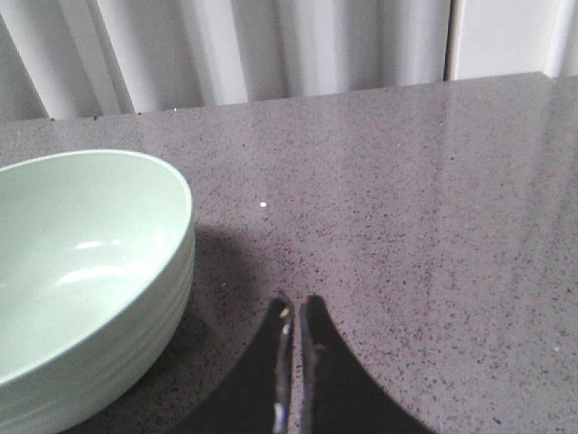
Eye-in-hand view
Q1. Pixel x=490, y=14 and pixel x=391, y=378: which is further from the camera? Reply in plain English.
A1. As for pixel x=490, y=14 and pixel x=391, y=378, the farther away is pixel x=490, y=14.

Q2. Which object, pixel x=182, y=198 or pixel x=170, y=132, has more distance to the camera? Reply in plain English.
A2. Between pixel x=182, y=198 and pixel x=170, y=132, the greater distance from the camera belongs to pixel x=170, y=132.

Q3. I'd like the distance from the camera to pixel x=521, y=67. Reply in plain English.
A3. The camera sees pixel x=521, y=67 at a depth of 0.581 m.

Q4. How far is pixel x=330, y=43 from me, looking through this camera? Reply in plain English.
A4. The distance from the camera to pixel x=330, y=43 is 0.579 m.

